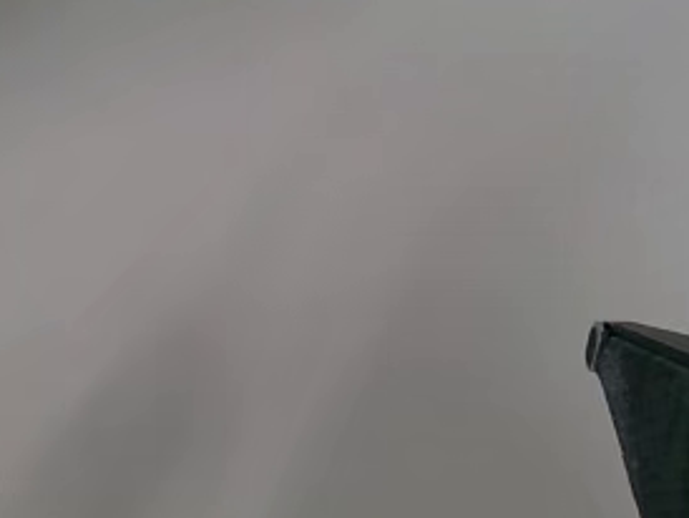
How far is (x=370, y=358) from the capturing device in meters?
0.198

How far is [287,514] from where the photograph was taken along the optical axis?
17.0 centimetres

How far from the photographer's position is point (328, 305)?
8.21 inches

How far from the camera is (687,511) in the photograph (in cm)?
8.8

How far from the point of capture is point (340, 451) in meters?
0.180

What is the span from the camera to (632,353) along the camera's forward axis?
101 millimetres

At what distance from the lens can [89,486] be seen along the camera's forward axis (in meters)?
0.168
